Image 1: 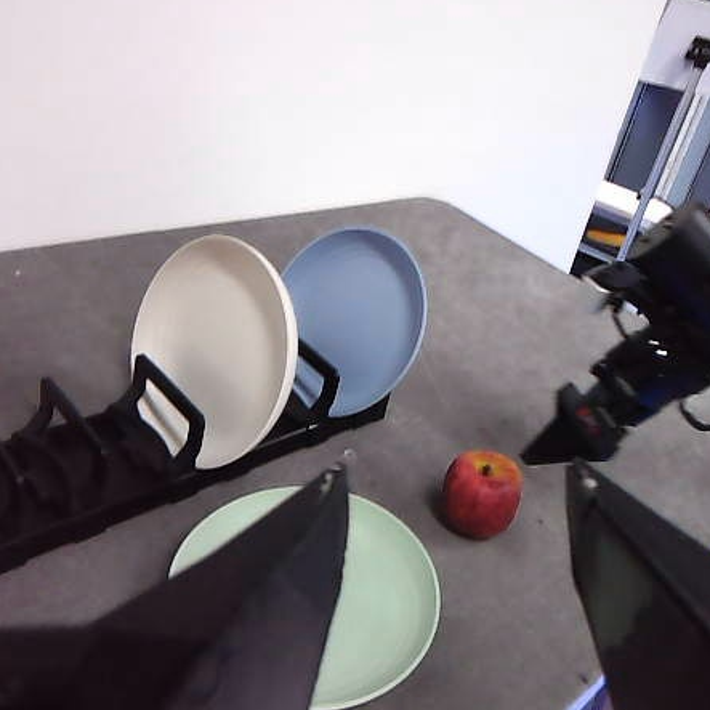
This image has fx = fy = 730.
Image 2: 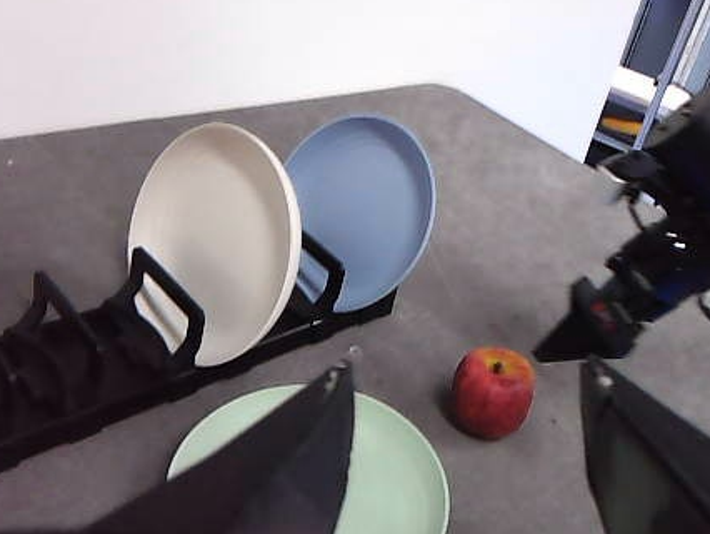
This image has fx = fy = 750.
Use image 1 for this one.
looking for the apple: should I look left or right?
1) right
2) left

1

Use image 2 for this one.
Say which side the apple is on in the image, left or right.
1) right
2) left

1

